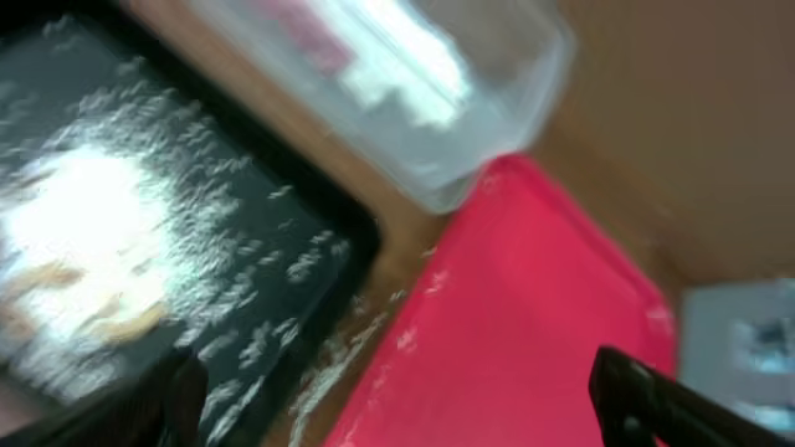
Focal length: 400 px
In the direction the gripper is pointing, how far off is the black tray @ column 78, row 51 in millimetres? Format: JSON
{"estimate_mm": 208}

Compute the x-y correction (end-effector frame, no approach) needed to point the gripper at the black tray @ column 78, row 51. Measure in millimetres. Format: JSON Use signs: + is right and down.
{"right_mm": -205, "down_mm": -59}

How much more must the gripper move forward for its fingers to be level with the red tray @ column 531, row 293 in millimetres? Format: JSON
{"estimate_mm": 242}

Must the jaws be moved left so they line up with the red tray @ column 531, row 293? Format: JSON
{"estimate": false}

